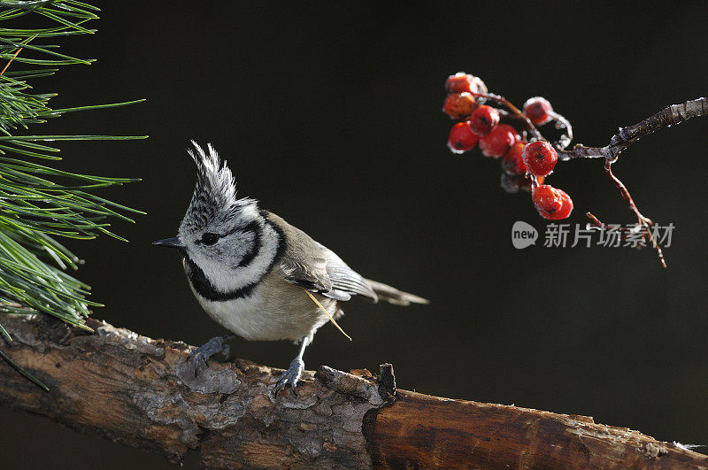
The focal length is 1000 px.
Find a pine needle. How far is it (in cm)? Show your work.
Position in the image: (327, 313)
Endpoints: (303, 288), (350, 340)
Span in the image = √((350 − 303)² + (340 − 288)²) = 70 px
Actual span ≈ 2.5 cm
Distance from the camera = focal length × actual span ÷ span in the image = 1000 × 2.5 ÷ 70 = 35.7 cm
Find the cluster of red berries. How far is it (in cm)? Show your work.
Position in the image: (506, 142)
Endpoints: (448, 77), (570, 211)
Span in the image = √((570 − 448)² + (211 − 77)²) = 181 px
Actual span ≈ 5.7 cm
Distance from the camera = focal length × actual span ÷ span in the image = 1000 × 5.7 ÷ 181 = 31.5 cm
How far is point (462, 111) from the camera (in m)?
0.31
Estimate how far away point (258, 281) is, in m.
0.37
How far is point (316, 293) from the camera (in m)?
0.39
